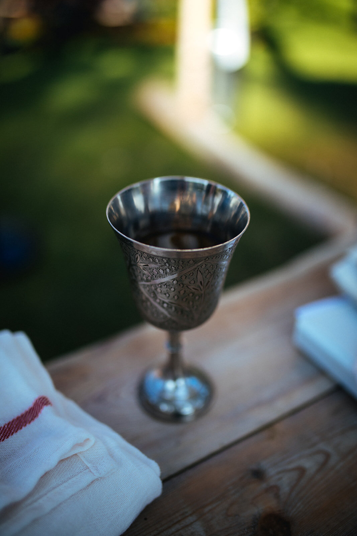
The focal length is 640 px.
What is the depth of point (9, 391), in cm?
37.3
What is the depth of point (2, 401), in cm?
36.7
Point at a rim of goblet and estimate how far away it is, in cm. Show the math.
Pixel: (173, 250)
Edges: (107, 218), (248, 224)
Size in the image = sqrt((248 - 107)^2 + (224 - 218)^2) = 141 px
Physical size: about 7.6 cm
Depth = focal length * physical size / size in the image = 640 * 7.6 / 141 = 34.5 cm
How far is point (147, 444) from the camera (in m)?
0.408
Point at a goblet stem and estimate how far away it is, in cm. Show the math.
Pixel: (175, 387)
Edges: (169, 331), (179, 421)
Size in the image = sqrt((179 - 169)^2 + (421 - 331)^2) = 91 px
Physical size: about 6.2 cm
Depth = focal length * physical size / size in the image = 640 * 6.2 / 91 = 43.6 cm
